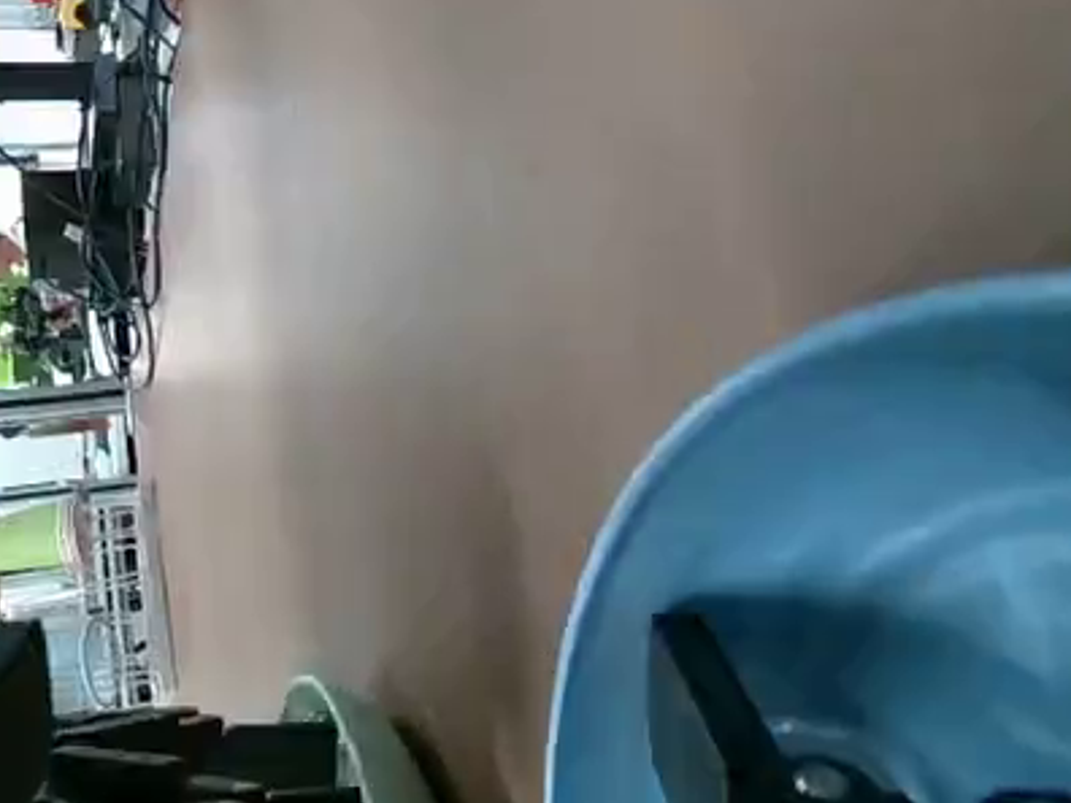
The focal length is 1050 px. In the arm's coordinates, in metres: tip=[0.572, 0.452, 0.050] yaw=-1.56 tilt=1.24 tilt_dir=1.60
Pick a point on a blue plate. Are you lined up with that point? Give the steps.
Blue plate: at (1010, 485)
Spot straight below the gripper: (685, 583)
Gap right in the picture ≈ 0.064 m
Gap up in the picture ≈ 0.037 m
Picture right, in the arm's axes = (cos(yaw), sin(yaw)) = (cos(-1.56), sin(-1.56)) = (0.011, -1.000)
Picture up, in the arm's axes = (-sin(yaw), cos(yaw)) = (1.000, 0.011)
Move = gap right × picture right + gap up × picture up = 0.064 × (0.011, -1.000) + 0.037 × (1.000, 0.011) = (0.038, -0.064) m
New position = tip + move = (0.572, 0.452) + (0.038, -0.064) = (0.610, 0.388) m
Distance to move = √(0.038² + (-0.064)²) = 0.074 m
Lined up (within 0.02 m)? 0.074 ≥ 0.02, so no
